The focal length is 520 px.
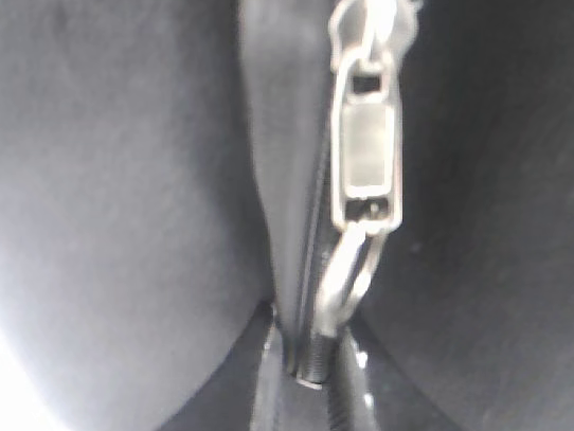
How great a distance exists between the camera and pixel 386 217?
89 millimetres

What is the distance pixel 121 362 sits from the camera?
0.121 meters

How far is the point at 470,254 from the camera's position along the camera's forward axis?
0.103 m

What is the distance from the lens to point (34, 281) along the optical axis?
4.04 inches

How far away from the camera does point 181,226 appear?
0.107m

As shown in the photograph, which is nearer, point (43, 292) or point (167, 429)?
point (167, 429)

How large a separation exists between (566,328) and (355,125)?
6.5 centimetres

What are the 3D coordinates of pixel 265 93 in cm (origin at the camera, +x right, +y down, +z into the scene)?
(-0.4, -2.1, 9.1)

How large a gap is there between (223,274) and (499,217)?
0.187 ft

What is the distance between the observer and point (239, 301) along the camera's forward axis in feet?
0.374

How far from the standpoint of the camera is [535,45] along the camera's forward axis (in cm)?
8.4

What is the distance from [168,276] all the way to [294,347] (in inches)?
1.22

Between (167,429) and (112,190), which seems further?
(112,190)

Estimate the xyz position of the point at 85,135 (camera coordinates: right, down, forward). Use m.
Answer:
(-0.038, -0.015, 0.100)

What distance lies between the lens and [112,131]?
99 millimetres

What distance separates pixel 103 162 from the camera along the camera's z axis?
0.335 ft

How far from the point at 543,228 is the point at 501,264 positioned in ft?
0.035

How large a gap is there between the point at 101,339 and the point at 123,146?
1.79 inches

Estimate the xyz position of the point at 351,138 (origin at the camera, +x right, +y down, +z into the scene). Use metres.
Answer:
(0.011, -0.013, 0.085)
